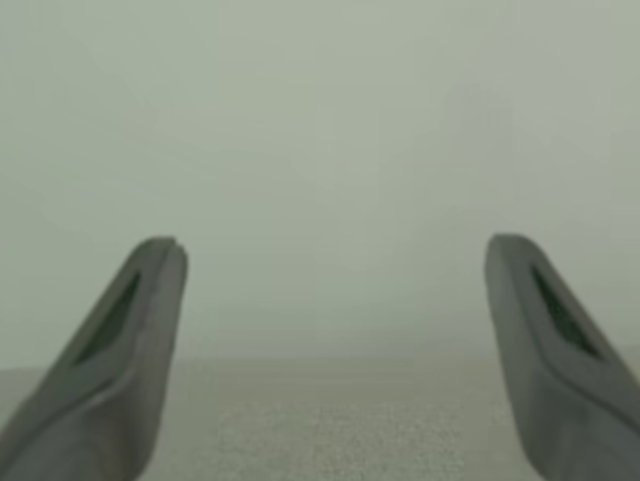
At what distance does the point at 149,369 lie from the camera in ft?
0.285

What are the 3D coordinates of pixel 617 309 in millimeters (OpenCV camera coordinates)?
(266, 62, 690)

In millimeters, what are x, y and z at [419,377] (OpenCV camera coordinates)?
(52, 71, 409)

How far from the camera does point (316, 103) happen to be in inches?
23.74

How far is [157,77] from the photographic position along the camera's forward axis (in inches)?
23.25

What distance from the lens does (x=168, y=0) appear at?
566 millimetres

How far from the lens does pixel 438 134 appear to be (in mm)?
616

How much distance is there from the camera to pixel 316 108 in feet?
1.982

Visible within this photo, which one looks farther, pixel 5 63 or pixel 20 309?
pixel 20 309

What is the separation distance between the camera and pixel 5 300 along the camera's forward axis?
67.2cm

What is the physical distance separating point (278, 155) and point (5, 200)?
233 millimetres

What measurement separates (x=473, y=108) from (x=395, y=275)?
0.532 feet

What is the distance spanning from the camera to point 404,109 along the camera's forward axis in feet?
1.988

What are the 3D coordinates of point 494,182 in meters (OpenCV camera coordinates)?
(0.146, -0.048, 0.635)

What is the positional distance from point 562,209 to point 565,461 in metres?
0.598

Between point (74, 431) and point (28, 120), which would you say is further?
point (28, 120)

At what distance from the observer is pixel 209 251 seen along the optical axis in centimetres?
65.4

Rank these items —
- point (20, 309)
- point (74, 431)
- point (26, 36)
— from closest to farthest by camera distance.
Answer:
point (74, 431) < point (26, 36) < point (20, 309)

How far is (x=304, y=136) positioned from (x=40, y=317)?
0.288 metres

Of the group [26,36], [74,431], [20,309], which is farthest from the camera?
[20,309]

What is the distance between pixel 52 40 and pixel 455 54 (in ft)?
1.041

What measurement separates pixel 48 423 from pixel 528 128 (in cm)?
58.5
